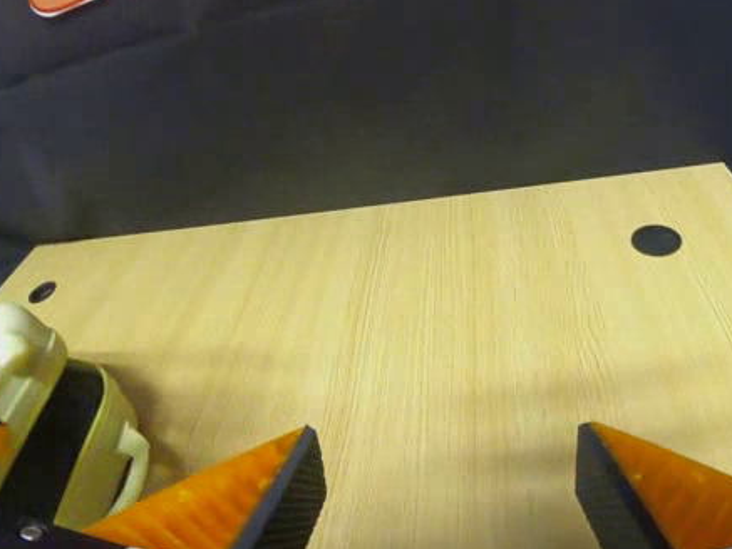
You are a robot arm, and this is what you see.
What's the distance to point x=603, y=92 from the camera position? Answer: Approximately 51.7 cm.
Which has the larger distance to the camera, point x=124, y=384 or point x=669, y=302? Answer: Point x=124, y=384.
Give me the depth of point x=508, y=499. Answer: Approximately 34.6 cm.
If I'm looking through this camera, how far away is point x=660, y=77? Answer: Approximately 48.9 cm.
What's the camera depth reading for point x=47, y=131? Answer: Approximately 62.9 cm.
